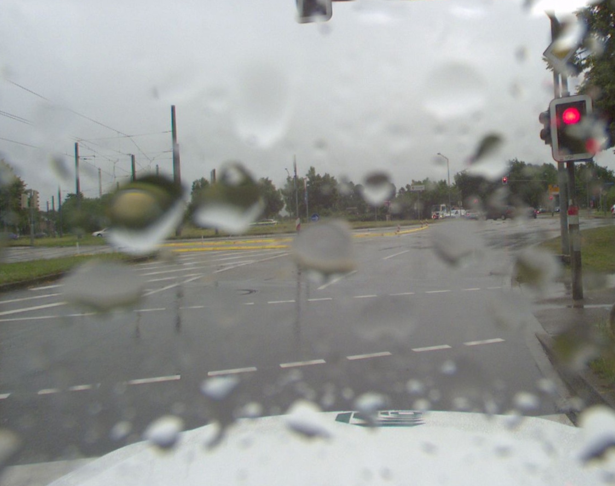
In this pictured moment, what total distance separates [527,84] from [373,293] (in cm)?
446

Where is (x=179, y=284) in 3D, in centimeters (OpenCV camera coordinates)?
(-267, 85, 1209)

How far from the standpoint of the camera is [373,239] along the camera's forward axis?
83.5 feet

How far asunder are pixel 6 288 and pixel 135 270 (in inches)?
147

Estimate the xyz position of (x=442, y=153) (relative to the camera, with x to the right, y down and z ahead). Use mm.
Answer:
(11779, -7602, 43861)

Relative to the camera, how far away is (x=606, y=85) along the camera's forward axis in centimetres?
1445

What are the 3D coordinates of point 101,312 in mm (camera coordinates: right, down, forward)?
(-3107, 1030, 8796)

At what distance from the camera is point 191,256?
1924 centimetres

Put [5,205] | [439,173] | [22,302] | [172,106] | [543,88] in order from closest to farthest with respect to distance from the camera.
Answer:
[543,88], [22,302], [172,106], [439,173], [5,205]

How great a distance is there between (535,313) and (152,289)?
757 centimetres

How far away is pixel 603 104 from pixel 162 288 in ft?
42.7

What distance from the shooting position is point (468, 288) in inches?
390

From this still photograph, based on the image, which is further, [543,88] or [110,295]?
[110,295]

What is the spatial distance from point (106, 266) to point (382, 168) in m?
32.7

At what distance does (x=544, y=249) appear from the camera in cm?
1517

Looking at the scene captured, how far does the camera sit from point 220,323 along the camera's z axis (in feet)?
24.5

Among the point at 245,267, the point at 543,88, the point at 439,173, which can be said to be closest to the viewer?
the point at 543,88

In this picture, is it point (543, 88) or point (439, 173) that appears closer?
point (543, 88)

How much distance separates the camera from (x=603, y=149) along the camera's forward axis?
18.0 m

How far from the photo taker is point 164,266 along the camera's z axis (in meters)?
16.4

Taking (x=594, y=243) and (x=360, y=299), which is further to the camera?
(x=594, y=243)

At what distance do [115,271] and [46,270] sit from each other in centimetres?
162

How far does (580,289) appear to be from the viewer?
8033 millimetres
